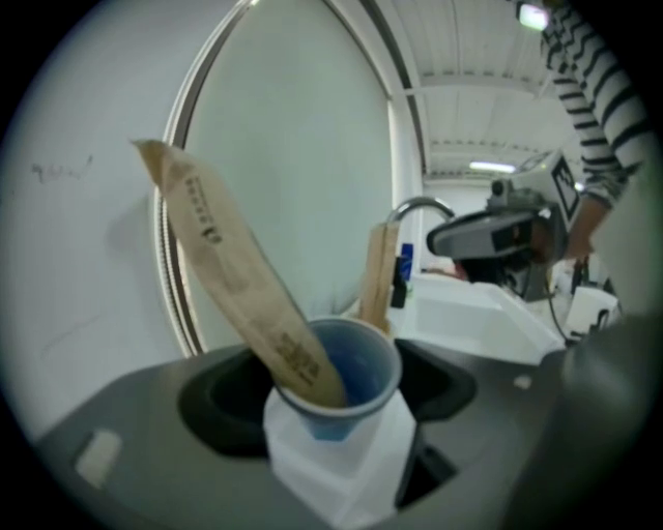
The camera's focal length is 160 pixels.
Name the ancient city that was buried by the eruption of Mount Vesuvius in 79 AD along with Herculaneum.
The city was Pompeii.
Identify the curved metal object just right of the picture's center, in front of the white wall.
It looks like a curved silver faucet above a white sink.
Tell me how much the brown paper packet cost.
I can't tell what the packet cost, since no price can be seen in the photo.
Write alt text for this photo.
Fisheye view of a long brown paper packet leaning in a bluish cup, with a round mirror behind it and a person in striped sleeves at the upper right.
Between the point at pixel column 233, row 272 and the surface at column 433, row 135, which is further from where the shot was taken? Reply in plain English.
Comparing the point at pixel column 233, row 272 and the surface at column 433, row 135, the more distant object is the surface at column 433, row 135.
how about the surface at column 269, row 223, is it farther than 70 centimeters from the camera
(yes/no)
no
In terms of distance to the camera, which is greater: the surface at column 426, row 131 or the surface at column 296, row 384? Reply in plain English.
Between the surface at column 426, row 131 and the surface at column 296, row 384, the object deeper in the scene is the surface at column 426, row 131.
